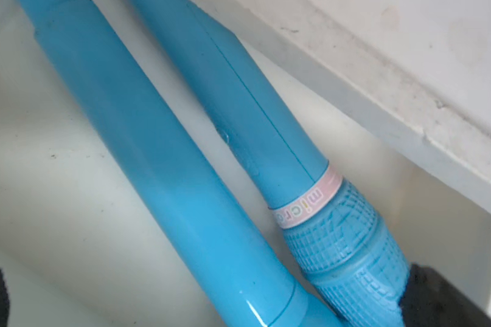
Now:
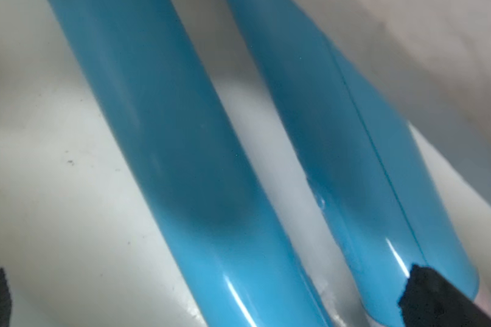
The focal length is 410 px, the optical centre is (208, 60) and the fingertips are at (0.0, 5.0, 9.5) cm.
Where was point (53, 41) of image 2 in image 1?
[40, 66]
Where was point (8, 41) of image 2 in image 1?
[6, 72]
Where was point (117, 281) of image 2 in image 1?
[97, 242]
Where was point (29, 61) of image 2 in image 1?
[21, 85]
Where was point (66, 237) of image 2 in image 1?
[54, 215]
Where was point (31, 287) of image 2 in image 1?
[31, 261]
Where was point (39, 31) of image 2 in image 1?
[29, 62]
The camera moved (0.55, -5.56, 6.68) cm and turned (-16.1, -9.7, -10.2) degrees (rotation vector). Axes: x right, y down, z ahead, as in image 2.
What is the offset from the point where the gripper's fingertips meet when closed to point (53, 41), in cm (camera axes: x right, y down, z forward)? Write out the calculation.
Match in image 1: (40, 66)
Lens distortion: small
Corrected for the turn = (40, 66) rotated by (16.1, 9.7, 10.2) degrees = (123, -73)
Parallax in y = -73 - 41 = -114 px
Pixels from centre = -73 - 60 = -133 px
Depth = (focal length * move down - pixels from centre * move ahead) / parallax = (410 * (-5.56) - (-133) * 6.68) / (-114) = (-2279.6 - (-888.44)) / (-114) = -1391.16 / (-114) = 12.2 cm
Right of the camera = (x - centre x) * depth / focal length = (53 - 208) * 12.2 / 410 = -4.6 cm
Down from the camera = (y - centre y) * depth / focal length = (41 - 60) * 12.2 / 410 = -0.6 cm
Offset = (right, down, depth) - fingertips = (-4.6, -0.6, 12.2) - (0.0, 5.0, 9.5) = (-4.6, -5.6, 2.7) cm
Would the fingertips close on that exact spot? no
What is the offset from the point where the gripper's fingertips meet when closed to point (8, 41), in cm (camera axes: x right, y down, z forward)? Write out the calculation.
Match in image 1: (6, 72)
Lens distortion: small
Corrected for the turn = (6, 72) rotated by (16.1, 9.7, 10.2) degrees = (91, -72)
Parallax in y = -72 - 41 = -113 px
Pixels from centre = -72 - 60 = -132 px
Depth = (focal length * move down - pixels from centre * move ahead) / parallax = (410 * (-5.56) - (-132) * 6.68) / (-113) = (-2279.6 - (-881.76)) / (-113) = -1397.84 / (-113) = 12.4 cm
Right of the camera = (x - centre x) * depth / focal length = (8 - 208) * 12.4 / 410 = -6.0 cm
Down from the camera = (y - centre y) * depth / focal length = (41 - 60) * 12.4 / 410 = -0.6 cm
Offset = (right, down, depth) - fingertips = (-6.0, -0.6, 12.4) - (0.0, 5.0, 9.5) = (-6.0, -5.6, 2.9) cm
Would the fingertips close on that exact spot? no
